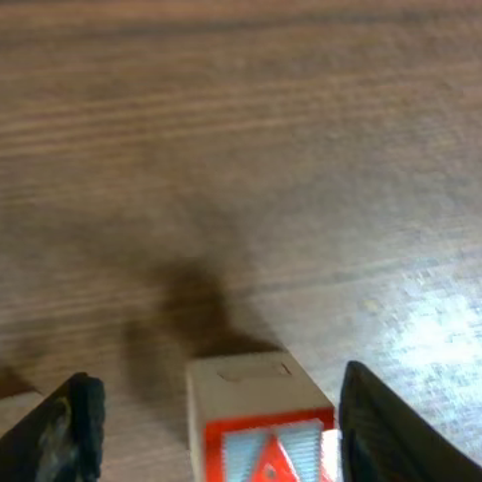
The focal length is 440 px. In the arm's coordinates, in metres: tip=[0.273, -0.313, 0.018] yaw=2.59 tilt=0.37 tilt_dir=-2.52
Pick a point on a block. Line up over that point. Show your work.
Block: at (261, 410)
Where the gripper would land: (199, 388)
Error right in the picture: about 0.012 m
Error up in the picture: about -0.003 m
Picture right, in the arm's axes = (cos(yaw), sin(yaw)) = (cos(2.59), sin(2.59)) = (-0.852, 0.524)
Picture up, in the arm's axes = (-sin(yaw), cos(yaw)) = (-0.524, -0.852)
Move = error right * picture right + error up * picture up = 0.012 * (-0.852, 0.524) + (-0.003) * (-0.524, -0.852) = (-0.009, 0.009) m
Target = tip + move = (0.273, -0.313) + (-0.009, 0.009) = (0.264, -0.304) m
Length of the move = sqrt((-0.009)^2 + 0.009^2) = 0.013 m
Lined up before the move (within 0.02 m)? 0.013 < 0.02, so yes
